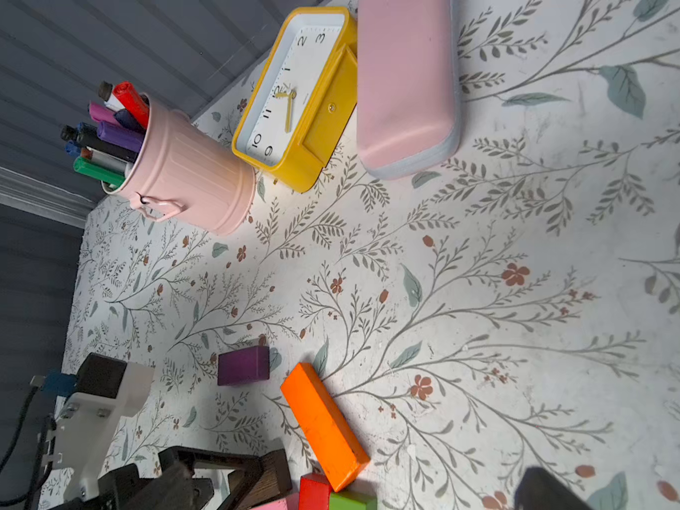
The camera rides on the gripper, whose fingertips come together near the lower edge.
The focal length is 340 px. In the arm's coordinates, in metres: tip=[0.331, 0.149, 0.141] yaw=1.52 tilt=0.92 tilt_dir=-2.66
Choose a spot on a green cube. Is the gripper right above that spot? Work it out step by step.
Green cube: pixel (352, 508)
Spot straight below the gripper: (484, 443)
Offset right in the image ≈ -0.085 m
Offset up in the image ≈ -0.041 m
Image right, in the arm's axes = (cos(yaw), sin(yaw)) = (cos(1.52), sin(1.52)) = (0.051, 0.999)
Image up, in the arm's axes = (-sin(yaw), cos(yaw)) = (-0.999, 0.051)
Move = offset right · image right + offset up · image up = -0.085 · (0.051, 0.999) + (-0.041) · (-0.999, 0.051) = (0.037, -0.087) m
Goal = tip + move = (0.331, 0.149) + (0.037, -0.087) = (0.368, 0.062) m
Length of the move = √(0.037² + (-0.087)²) = 0.095 m
Lined up (within 0.02 m)? 0.095 ≥ 0.02, so no
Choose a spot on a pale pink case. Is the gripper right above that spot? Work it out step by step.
Pale pink case: pixel (409, 92)
Spot straight below the gripper: (484, 443)
Offset right in the image ≈ -0.016 m
Offset up in the image ≈ 0.207 m
Image right, in the arm's axes = (cos(yaw), sin(yaw)) = (cos(1.52), sin(1.52)) = (0.051, 0.999)
Image up, in the arm's axes = (-sin(yaw), cos(yaw)) = (-0.999, 0.051)
Move = offset right · image right + offset up · image up = -0.016 · (0.051, 0.999) + 0.207 · (-0.999, 0.051) = (-0.208, -0.005) m
Goal = tip + move = (0.331, 0.149) + (-0.208, -0.005) = (0.123, 0.144) m
Length of the move = √((-0.208)² + (-0.005)²) = 0.208 m
Lined up (within 0.02 m)? 0.208 ≥ 0.02, so no
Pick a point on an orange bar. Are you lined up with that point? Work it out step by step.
Orange bar: pixel (342, 458)
Spot straight below the gripper: (484, 443)
Offset right in the image ≈ -0.093 m
Offset up in the image ≈ -0.014 m
Image right, in the arm's axes = (cos(yaw), sin(yaw)) = (cos(1.52), sin(1.52)) = (0.051, 0.999)
Image up, in the arm's axes = (-sin(yaw), cos(yaw)) = (-0.999, 0.051)
Move = offset right · image right + offset up · image up = -0.093 · (0.051, 0.999) + (-0.014) · (-0.999, 0.051) = (0.009, -0.094) m
Goal = tip + move = (0.331, 0.149) + (0.009, -0.094) = (0.340, 0.055) m
Length of the move = √(0.009² + (-0.094)²) = 0.094 m
Lined up (within 0.02 m)? 0.094 ≥ 0.02, so no
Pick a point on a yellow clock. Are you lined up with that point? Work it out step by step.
Yellow clock: pixel (303, 103)
Spot straight below the gripper: (484, 443)
Offset right in the image ≈ -0.126 m
Offset up in the image ≈ 0.267 m
Image right, in the arm's axes = (cos(yaw), sin(yaw)) = (cos(1.52), sin(1.52)) = (0.051, 0.999)
Image up, in the arm's axes = (-sin(yaw), cos(yaw)) = (-0.999, 0.051)
Move = offset right · image right + offset up · image up = -0.126 · (0.051, 0.999) + 0.267 · (-0.999, 0.051) = (-0.273, -0.112) m
Goal = tip + move = (0.331, 0.149) + (-0.273, -0.112) = (0.058, 0.037) m
Length of the move = √((-0.273)² + (-0.112)²) = 0.295 m
Lined up (within 0.02 m)? 0.295 ≥ 0.02, so no
